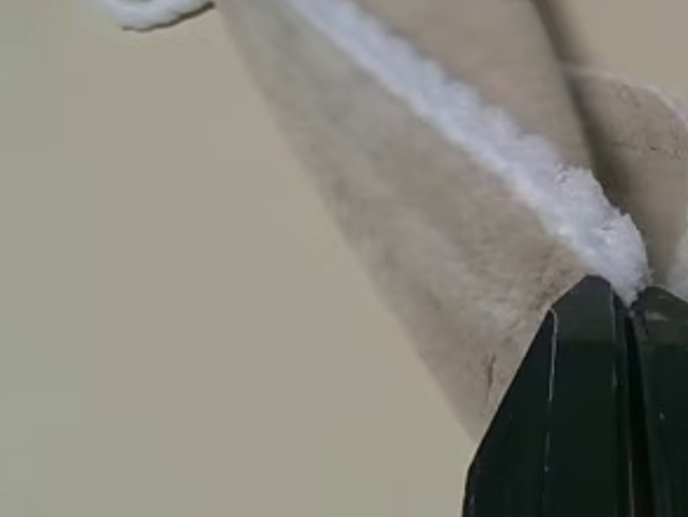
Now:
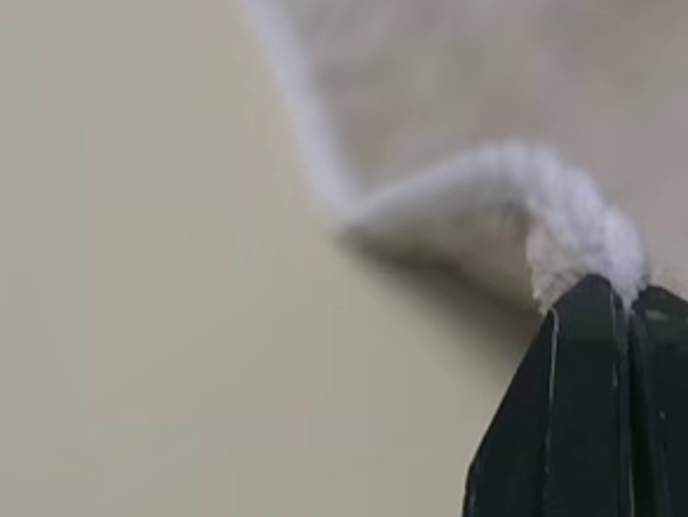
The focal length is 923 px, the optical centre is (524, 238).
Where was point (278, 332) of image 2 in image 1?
[324, 271]
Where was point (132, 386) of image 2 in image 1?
[221, 361]
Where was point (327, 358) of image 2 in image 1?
[373, 275]
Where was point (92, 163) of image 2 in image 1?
[128, 200]
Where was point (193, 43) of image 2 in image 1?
[173, 68]
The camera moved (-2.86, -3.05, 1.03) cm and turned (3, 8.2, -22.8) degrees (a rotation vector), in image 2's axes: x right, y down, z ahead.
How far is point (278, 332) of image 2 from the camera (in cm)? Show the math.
Same point in image 1: (324, 271)
Lens distortion: small
With the camera's turn undone = (324, 271) rotated by (-3, -8.2, 22.8) degrees = (177, 210)
Disparity in y = 210 - 332 = -122 px
Pixels from centre = 210 - 238 = -28 px
Depth = (focal length · move down - pixels from centre · move ahead) / disparity = (923 · (-3.05) - (-28) · 1.03) / (-122) = (-2815.15 - (-28.84)) / (-122) = -2786.31 / (-122) = 22.8 cm
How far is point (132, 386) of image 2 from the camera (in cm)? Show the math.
Same point in image 1: (221, 361)
Lens distortion: small
With the camera's turn undone = (221, 361) rotated by (-3, -8.2, 22.8) degrees = (31, 255)
Disparity in y = 255 - 386 = -131 px
Pixels from centre = 255 - 238 = 17 px
Depth = (focal length · move down - pixels from centre · move ahead) / disparity = (923 · (-3.05) - 17 · 1.03) / (-131) = (-2815.15 - 17.51) / (-131) = -2832.66 / (-131) = 21.6 cm
